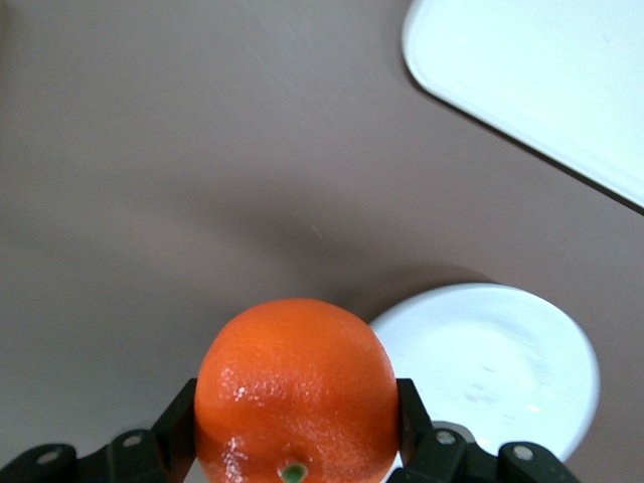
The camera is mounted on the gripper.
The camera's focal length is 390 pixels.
The spot at pixel [65, 395] sits thirty-four centimetres from the camera.
In camera coordinates, the spot at pixel [391, 424] has a depth of thirteen centimetres.
Judging by eye, the spot at pixel [357, 97] is twenty-eight centimetres from the camera.
The distance between the camera and the spot at pixel [424, 441] comes out to eleven centimetres.
Of the spot at pixel [607, 405] and the spot at pixel [29, 57], the camera is closer to the spot at pixel [29, 57].
The estimated distance from the spot at pixel [607, 405] to the spot at pixel [65, 395] is fifty centimetres.
In this image, the depth of the spot at pixel [217, 343] is roughly fourteen centimetres.
